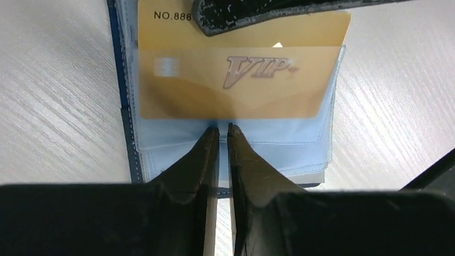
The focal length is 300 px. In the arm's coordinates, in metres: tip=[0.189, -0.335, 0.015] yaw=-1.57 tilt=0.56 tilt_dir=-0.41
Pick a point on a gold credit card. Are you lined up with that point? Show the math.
Gold credit card: pixel (267, 69)
Where the gripper would land: (220, 129)
Gap right in the image ≈ 0.019 m
Gap up in the image ≈ 0.033 m
Image right, in the arm's axes = (cos(yaw), sin(yaw)) = (cos(-1.57), sin(-1.57)) = (0.001, -1.000)
Image up, in the arm's axes = (-sin(yaw), cos(yaw)) = (1.000, 0.001)
Move = gap right · image right + gap up · image up = 0.019 · (0.001, -1.000) + 0.033 · (1.000, 0.001) = (0.033, -0.019) m
Target = tip + move = (0.189, -0.335) + (0.033, -0.019) = (0.222, -0.354) m
Distance to move = √(0.033² + (-0.019)²) = 0.038 m
Lined up (within 0.02 m)? 0.038 ≥ 0.02, so no
